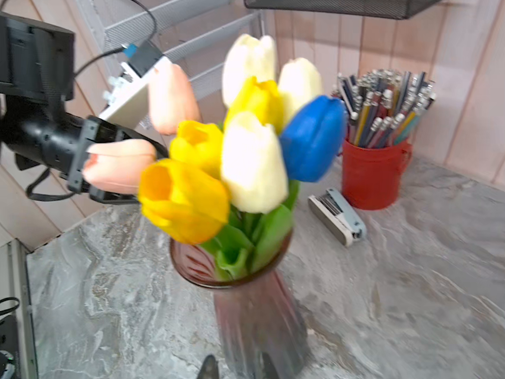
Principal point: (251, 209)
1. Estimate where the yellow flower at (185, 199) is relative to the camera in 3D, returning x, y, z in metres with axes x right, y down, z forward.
(-0.022, -0.002, 0.119)
